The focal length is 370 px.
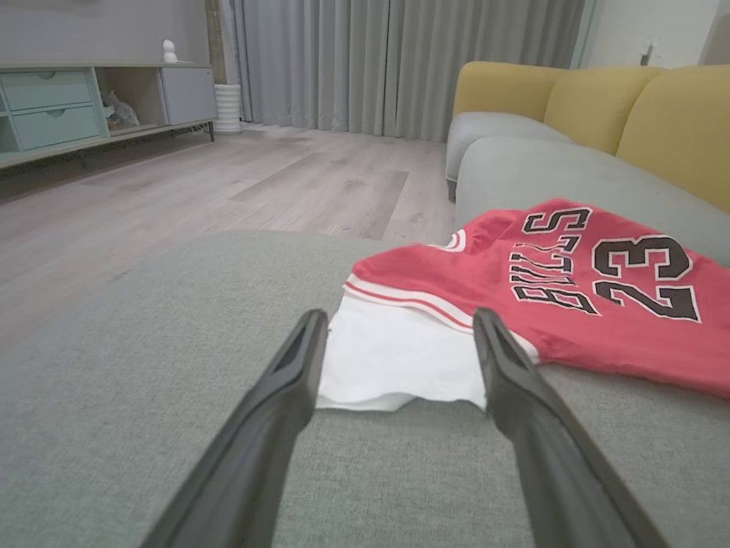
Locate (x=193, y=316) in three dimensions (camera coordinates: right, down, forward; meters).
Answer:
(-0.131, 0.032, 0.294)

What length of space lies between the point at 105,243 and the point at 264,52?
2.88 metres

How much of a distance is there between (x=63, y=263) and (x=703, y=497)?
141.8cm

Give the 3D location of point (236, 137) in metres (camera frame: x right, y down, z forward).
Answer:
(-0.990, -1.061, 3.017)

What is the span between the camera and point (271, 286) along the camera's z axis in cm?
33.3

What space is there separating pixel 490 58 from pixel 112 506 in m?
3.72

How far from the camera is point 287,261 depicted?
1.245 feet

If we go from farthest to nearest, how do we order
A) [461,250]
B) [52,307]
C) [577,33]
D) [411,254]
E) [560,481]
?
1. [577,33]
2. [52,307]
3. [461,250]
4. [411,254]
5. [560,481]

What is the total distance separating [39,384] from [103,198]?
1699 millimetres

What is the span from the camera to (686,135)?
98.8 cm

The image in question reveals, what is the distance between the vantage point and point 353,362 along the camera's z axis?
23.6 centimetres

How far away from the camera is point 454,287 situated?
0.30m

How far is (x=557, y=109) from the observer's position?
7.100 feet

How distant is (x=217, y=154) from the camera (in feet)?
8.05

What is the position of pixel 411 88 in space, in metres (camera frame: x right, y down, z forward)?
(0.411, -1.648, 3.341)

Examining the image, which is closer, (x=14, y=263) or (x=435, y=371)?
(x=435, y=371)

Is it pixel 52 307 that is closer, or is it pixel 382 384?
pixel 382 384

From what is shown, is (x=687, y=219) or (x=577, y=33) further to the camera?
(x=577, y=33)

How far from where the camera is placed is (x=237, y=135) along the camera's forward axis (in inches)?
121.04

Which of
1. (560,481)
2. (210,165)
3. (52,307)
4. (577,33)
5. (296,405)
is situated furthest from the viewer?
(577,33)

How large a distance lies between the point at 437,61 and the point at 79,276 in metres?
3.15

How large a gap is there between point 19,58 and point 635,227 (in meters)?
2.54

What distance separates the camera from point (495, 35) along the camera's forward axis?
3.04 m
